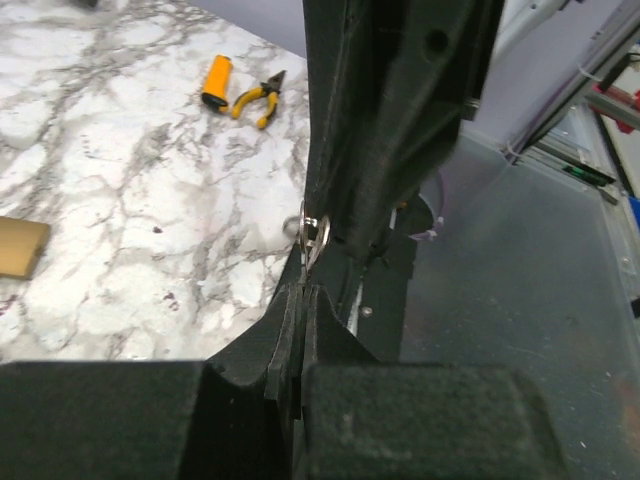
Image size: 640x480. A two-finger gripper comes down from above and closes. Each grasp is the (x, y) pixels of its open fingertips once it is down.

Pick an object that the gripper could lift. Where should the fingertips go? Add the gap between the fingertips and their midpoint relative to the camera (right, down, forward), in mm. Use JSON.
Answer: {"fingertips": [[199, 80], [234, 89]], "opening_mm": 51, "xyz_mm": [-156, -235, 573]}

